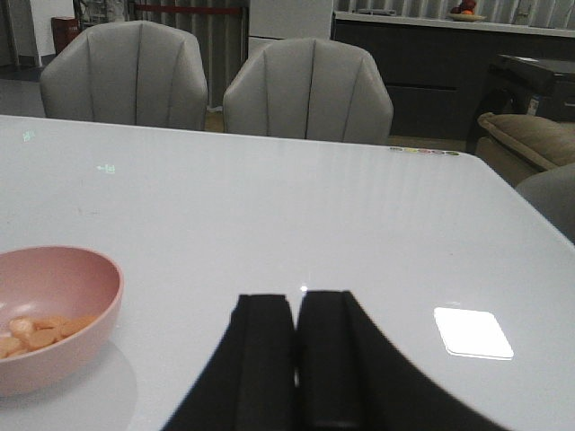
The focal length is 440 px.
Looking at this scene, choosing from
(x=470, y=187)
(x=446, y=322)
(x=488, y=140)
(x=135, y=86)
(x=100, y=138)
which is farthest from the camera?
(x=488, y=140)

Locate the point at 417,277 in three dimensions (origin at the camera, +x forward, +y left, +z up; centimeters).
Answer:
(47.4, -14.2, -7.7)

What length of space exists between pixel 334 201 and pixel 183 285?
280 mm

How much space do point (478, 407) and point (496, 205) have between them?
409 mm

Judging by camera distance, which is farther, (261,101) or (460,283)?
(261,101)

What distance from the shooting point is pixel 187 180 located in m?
0.670

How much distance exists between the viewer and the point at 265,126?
1298 millimetres

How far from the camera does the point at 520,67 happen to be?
1787 millimetres

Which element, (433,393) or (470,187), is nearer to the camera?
(433,393)

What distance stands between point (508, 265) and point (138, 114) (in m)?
1.178

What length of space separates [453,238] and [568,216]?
8.67 inches

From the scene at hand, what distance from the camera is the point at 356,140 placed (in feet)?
4.113

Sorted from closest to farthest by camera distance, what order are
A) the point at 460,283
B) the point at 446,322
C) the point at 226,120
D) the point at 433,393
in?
1. the point at 433,393
2. the point at 446,322
3. the point at 460,283
4. the point at 226,120

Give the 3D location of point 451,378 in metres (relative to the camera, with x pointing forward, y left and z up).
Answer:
(0.346, -0.129, -0.135)

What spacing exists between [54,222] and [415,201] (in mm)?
485

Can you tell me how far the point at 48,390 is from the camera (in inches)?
12.18

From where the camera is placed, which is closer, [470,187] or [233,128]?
[470,187]

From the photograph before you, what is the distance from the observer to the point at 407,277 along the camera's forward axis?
0.473 metres

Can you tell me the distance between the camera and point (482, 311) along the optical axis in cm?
42.7

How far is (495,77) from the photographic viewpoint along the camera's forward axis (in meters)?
1.966

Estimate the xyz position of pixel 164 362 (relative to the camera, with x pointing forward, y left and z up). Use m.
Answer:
(0.339, 0.091, -0.120)

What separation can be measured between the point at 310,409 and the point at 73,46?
1.452 meters

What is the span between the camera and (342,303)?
104mm
